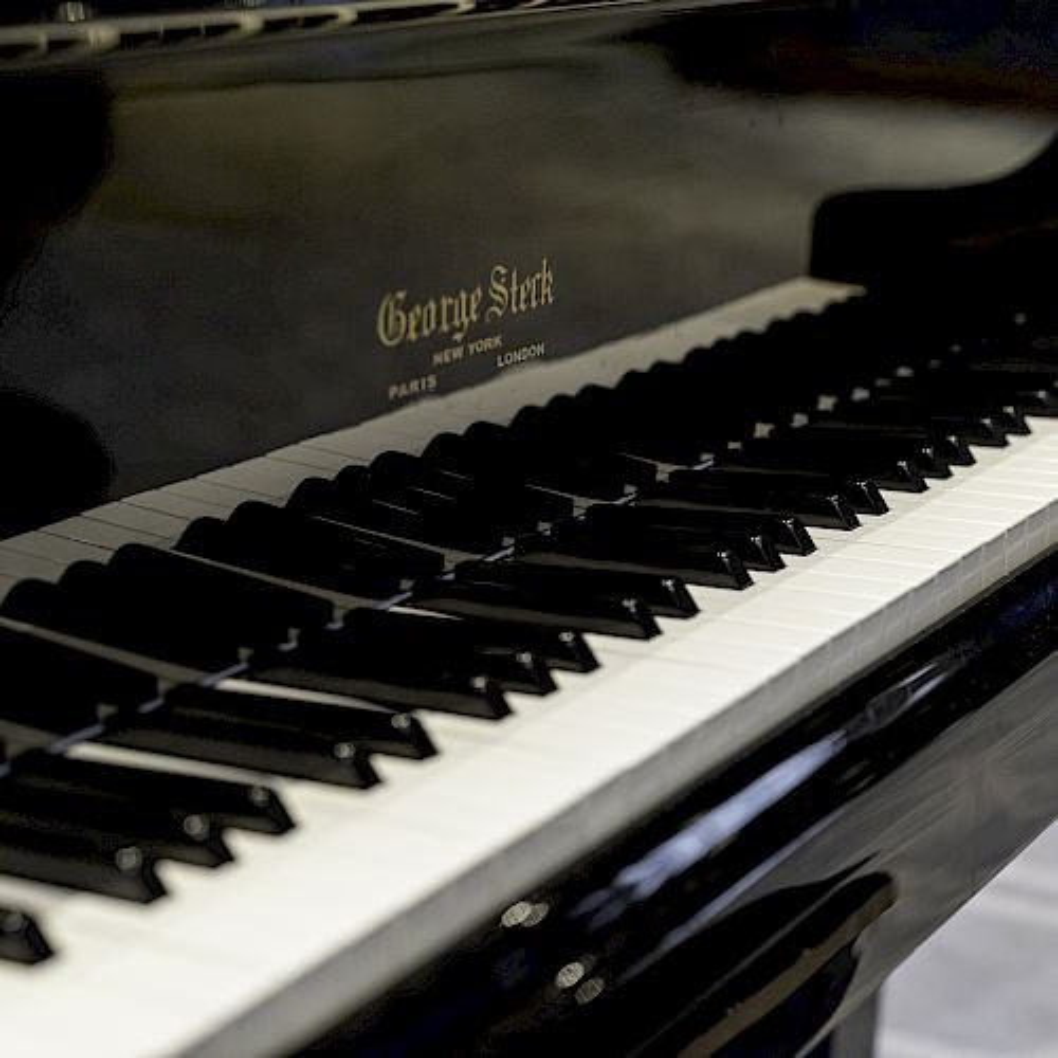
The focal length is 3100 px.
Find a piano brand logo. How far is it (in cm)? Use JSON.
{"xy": [464, 305], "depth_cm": 116.4}
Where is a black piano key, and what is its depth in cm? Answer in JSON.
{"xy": [246, 743], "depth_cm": 91.2}
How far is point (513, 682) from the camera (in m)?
0.976
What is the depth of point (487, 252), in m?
1.177
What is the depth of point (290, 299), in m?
1.071
